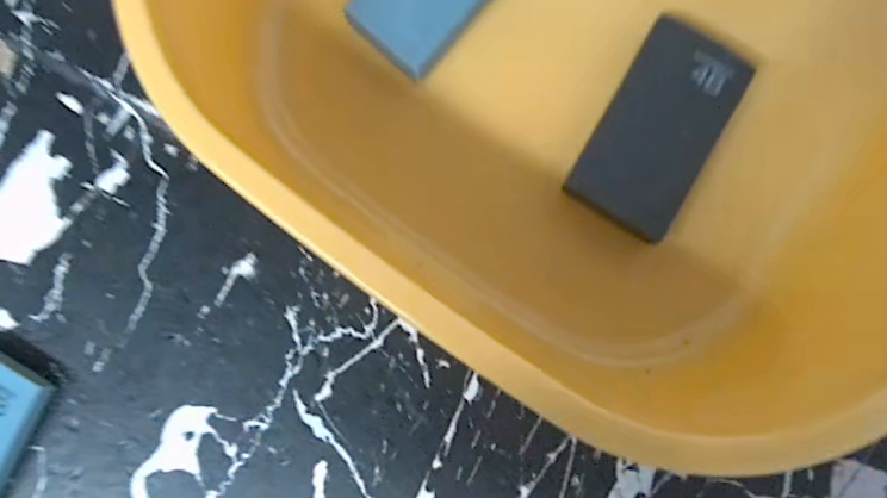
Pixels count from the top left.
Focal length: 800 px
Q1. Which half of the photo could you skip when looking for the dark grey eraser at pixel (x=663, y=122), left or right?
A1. Left

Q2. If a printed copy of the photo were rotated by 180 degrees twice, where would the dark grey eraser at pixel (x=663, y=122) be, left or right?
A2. Right

